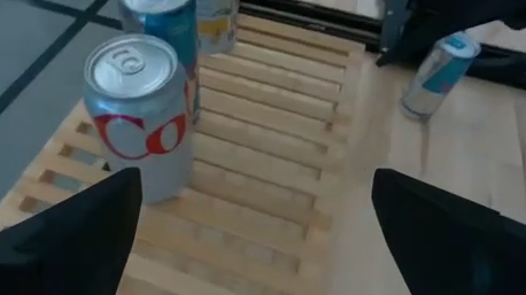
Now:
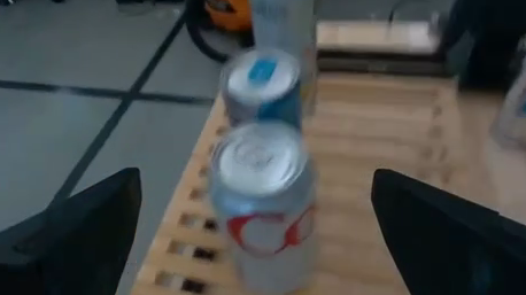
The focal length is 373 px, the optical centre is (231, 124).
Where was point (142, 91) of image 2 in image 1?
[99, 13]
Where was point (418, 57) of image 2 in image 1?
[356, 24]
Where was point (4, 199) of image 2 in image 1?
out of view
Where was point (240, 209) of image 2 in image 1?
[106, 110]
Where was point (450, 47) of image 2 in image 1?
[387, 19]
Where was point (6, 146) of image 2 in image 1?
out of view
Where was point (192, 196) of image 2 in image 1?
hidden
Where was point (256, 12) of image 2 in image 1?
out of view
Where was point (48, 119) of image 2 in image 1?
out of view
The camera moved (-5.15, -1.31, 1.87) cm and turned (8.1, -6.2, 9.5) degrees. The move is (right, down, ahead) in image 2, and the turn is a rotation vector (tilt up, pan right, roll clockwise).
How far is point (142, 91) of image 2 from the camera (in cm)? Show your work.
In image 1: (99, 13)
Lens distortion: small
With the camera's turn undone = (99, 13) rotated by (-8.1, 6.2, -9.5) degrees = (135, 89)
Disparity in x = 135 - 142 = -7 px, too small to triangulate
Depth ≈ 220.5 cm
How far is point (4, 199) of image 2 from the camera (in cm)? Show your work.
In image 1: out of view, so can't triangulate
Depth ≈ 177.3 cm
